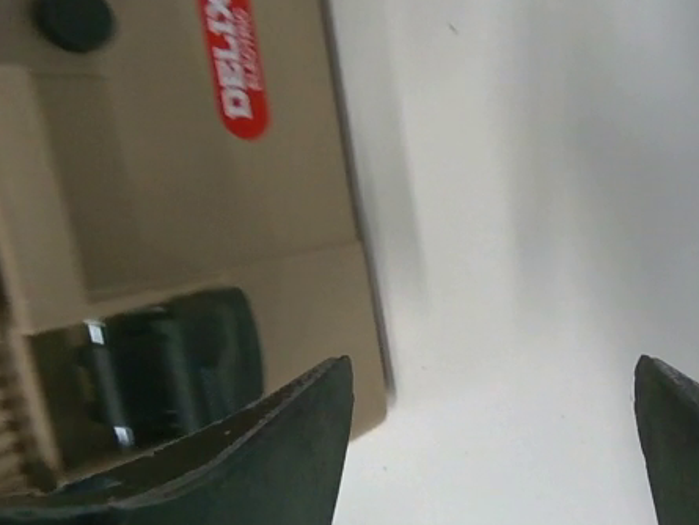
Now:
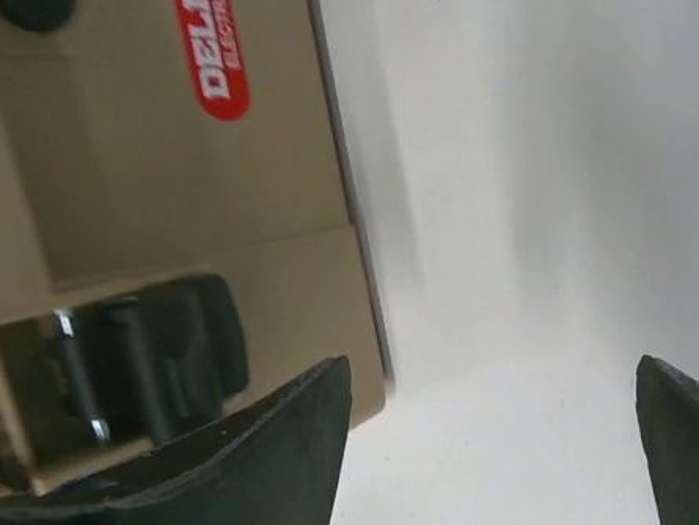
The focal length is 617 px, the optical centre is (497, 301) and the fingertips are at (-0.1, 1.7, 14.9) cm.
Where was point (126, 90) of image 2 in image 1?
[155, 109]
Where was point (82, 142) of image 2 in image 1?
[113, 158]
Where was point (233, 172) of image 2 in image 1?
[251, 188]
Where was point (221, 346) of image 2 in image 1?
[242, 358]
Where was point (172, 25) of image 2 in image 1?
[198, 48]
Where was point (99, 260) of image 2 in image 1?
[126, 271]
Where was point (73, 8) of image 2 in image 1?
[110, 30]
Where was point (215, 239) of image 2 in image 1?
[235, 253]
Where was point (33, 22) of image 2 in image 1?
[73, 43]
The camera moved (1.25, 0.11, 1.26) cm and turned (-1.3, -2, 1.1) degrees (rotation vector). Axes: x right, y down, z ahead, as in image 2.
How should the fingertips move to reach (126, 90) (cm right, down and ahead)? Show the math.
Match in image 1: (155, 109)
Lens distortion: small
With the camera's turn undone = (155, 109) rotated by (1.3, 2, -1.1) degrees = (177, 104)
Disparity in x = 177 - 126 = 51 px
Pixels from centre = 177 - 497 = -320 px
Depth = (focal length × move right - pixels from centre × move ahead) / disparity = (617 × 1.25 - (-320) × 1.26) / 51 = (771.25 - (-403.2)) / 51 = 1174.45 / 51 = 23.0 cm
Right of the camera ≈ -14.1 cm
Down from the camera ≈ -7.9 cm
Offset = (right, down, depth) - fingertips = (-14.1, -7.9, 23.0) - (-0.1, 1.7, 14.9) = (-14.0, -9.6, 8.1) cm
Between the fingers? no
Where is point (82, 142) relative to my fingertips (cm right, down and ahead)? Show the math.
Match in image 1: (113, 158)
Lens distortion: small
With the camera's turn undone = (113, 158) rotated by (1.3, 2, -1.1) degrees = (138, 153)
Disparity in x = 138 - 82 = 56 px
Pixels from centre = 138 - 497 = -359 px
Depth = (focal length × move right - pixels from centre × move ahead) / disparity = (617 × 1.25 - (-359) × 1.26) / 56 = (771.25 - (-452.34)) / 56 = 1223.59 / 56 = 21.8 cm
Right of the camera ≈ -14.9 cm
Down from the camera ≈ -5.7 cm
Offset = (right, down, depth) - fingertips = (-14.9, -5.7, 21.8) - (-0.1, 1.7, 14.9) = (-14.8, -7.4, 6.9) cm
Between the fingers? no
